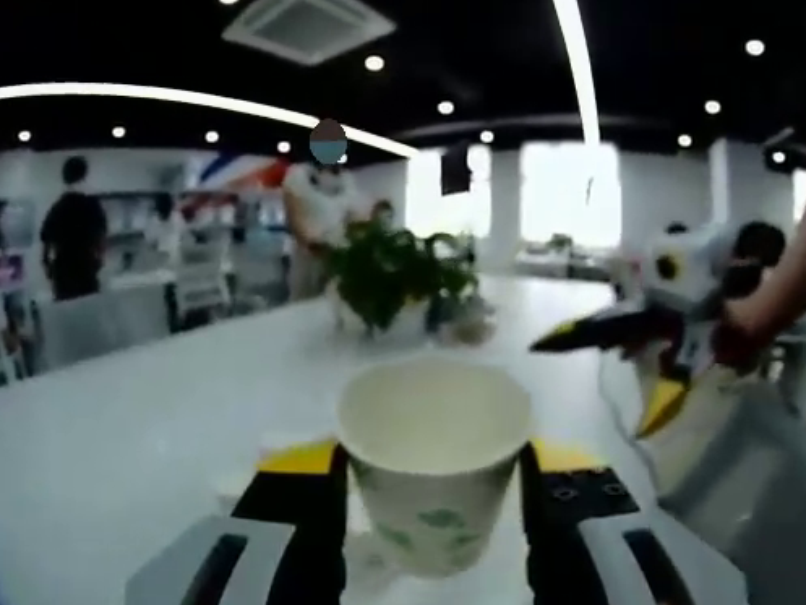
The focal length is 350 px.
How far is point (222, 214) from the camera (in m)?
4.677
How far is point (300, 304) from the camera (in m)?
1.316
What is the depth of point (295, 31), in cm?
175.5
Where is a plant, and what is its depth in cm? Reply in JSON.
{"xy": [383, 270], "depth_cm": 75.2}
